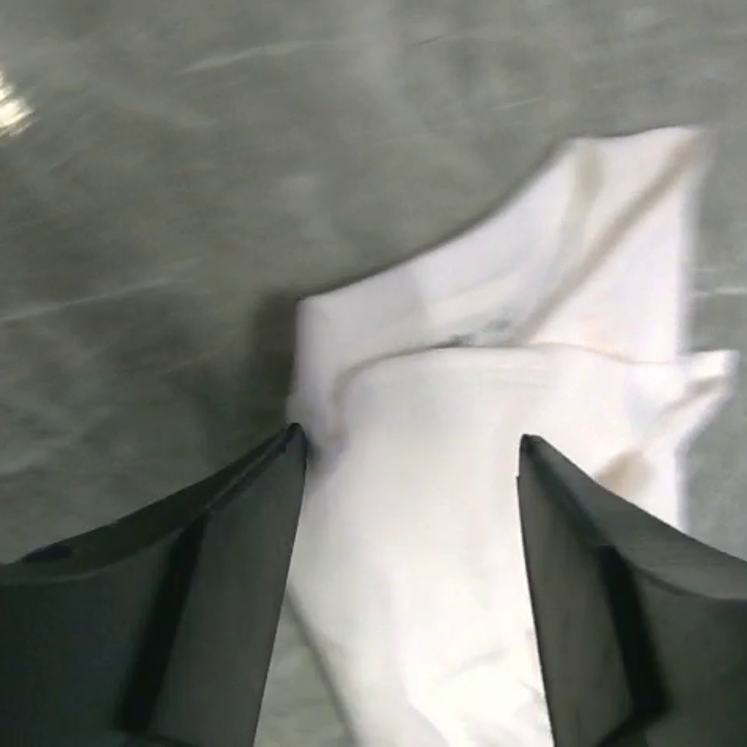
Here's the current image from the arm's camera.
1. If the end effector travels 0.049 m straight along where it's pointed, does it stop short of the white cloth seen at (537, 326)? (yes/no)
Yes.
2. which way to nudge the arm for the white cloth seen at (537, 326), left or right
right
